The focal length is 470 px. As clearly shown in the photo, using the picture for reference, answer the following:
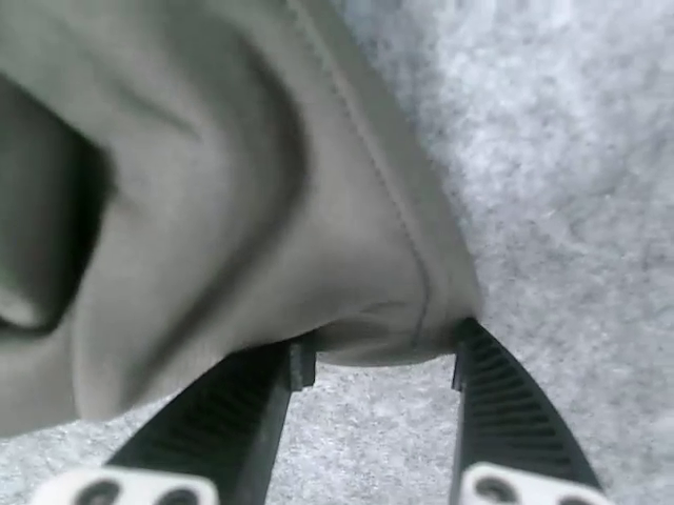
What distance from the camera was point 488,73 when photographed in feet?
0.298

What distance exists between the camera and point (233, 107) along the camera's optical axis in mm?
94

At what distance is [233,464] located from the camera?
3.22 inches

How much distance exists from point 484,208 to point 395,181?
0.022 meters

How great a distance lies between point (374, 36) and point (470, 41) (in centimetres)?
1.8

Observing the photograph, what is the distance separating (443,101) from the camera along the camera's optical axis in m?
0.094

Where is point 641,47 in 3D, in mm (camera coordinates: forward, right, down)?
(87, 54, -38)

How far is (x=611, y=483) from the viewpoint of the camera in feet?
0.502

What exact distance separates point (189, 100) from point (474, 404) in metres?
0.081

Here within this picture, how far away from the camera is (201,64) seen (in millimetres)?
90

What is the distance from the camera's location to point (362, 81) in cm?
9.1

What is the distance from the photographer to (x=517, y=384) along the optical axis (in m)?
0.098

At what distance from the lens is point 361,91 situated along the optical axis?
0.301 ft

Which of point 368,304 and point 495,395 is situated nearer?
point 495,395

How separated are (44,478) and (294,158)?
0.164m

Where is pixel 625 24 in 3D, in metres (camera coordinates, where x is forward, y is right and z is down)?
(0.085, 0.050, -0.041)

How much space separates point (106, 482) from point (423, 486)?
0.388ft

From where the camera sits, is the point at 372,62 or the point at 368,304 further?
the point at 368,304

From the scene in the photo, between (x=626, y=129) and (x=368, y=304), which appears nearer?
(x=626, y=129)

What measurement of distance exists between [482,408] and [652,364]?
2.51 inches

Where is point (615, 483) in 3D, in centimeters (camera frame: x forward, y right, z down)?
(15.3, 8.6, 7.4)
